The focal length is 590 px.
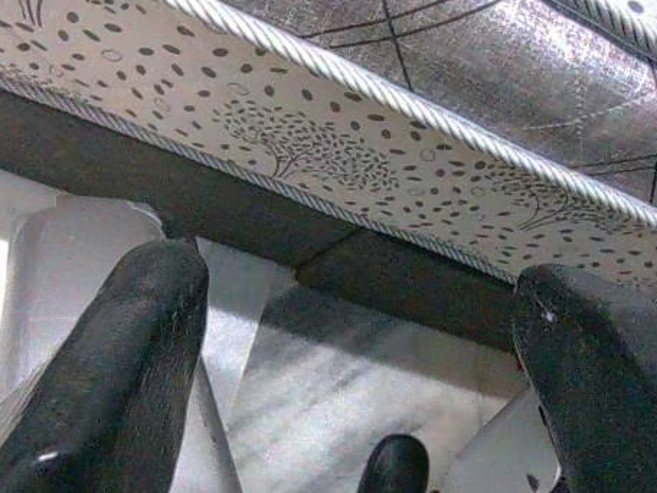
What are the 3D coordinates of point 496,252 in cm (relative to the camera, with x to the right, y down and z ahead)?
(11.2, 0.5, 39.0)

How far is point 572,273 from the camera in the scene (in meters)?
0.09

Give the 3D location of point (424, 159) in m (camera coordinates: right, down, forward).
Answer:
(0.049, -0.045, 0.299)

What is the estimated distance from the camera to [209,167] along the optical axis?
0.38m

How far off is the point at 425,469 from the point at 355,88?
0.47 m

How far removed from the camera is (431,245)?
1.337 feet

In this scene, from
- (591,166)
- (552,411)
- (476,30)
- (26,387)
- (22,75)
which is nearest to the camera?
(26,387)

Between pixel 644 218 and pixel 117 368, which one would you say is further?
pixel 644 218

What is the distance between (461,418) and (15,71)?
21.90 inches

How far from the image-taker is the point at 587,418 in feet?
0.26

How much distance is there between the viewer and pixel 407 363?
0.65 m

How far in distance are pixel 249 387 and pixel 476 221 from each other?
329 mm

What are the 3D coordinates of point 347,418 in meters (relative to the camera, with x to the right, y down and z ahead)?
(0.021, 0.182, 0.617)

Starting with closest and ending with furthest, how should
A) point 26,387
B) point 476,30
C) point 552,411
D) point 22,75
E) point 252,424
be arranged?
1. point 26,387
2. point 552,411
3. point 476,30
4. point 22,75
5. point 252,424

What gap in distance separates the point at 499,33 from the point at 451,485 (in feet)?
1.16

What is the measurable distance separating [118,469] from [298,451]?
56.1 cm

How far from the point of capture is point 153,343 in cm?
6.9

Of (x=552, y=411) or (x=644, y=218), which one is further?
(x=644, y=218)

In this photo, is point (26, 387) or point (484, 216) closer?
point (26, 387)

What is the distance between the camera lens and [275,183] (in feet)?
1.24

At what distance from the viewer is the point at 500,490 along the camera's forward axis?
1.295 ft

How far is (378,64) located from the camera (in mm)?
248

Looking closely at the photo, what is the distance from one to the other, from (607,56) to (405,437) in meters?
0.47
